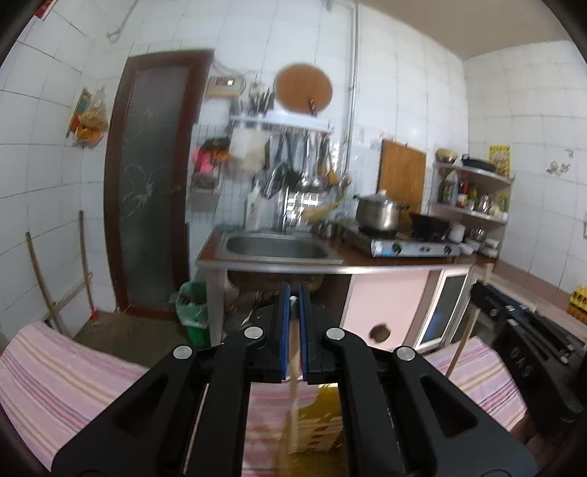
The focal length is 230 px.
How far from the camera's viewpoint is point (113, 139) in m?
1.032

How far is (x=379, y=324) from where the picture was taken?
1094 millimetres

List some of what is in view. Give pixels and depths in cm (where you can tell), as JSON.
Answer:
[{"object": "steel pot", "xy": [378, 212], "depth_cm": 106.6}, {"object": "gas stove", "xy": [411, 246], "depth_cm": 102.9}, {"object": "steel sink", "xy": [275, 247], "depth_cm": 103.9}, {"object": "brown door", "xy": [150, 183], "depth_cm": 117.9}, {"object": "pale wooden chopstick", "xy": [293, 370]}, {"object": "green bin", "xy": [192, 312], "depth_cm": 99.4}]

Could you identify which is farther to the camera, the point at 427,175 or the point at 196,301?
the point at 427,175

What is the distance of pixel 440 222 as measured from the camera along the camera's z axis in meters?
1.136

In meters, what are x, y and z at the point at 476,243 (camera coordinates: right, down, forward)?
(1.488, 0.080, 1.402)

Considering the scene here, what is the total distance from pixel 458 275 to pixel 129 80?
2446 millimetres

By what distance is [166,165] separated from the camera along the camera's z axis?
3.846 feet

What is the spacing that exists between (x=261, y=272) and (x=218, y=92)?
1047 mm

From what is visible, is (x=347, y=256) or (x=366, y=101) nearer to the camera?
(x=347, y=256)

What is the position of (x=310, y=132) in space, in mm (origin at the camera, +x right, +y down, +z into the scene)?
(103, -599, 1247)

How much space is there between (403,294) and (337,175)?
793 millimetres

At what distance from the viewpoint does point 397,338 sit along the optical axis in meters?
1.199

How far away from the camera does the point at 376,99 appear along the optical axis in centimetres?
131.3

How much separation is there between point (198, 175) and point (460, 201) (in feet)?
5.987

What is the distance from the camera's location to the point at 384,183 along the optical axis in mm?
1443

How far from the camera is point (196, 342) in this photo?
1.059m

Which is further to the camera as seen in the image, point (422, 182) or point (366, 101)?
point (422, 182)
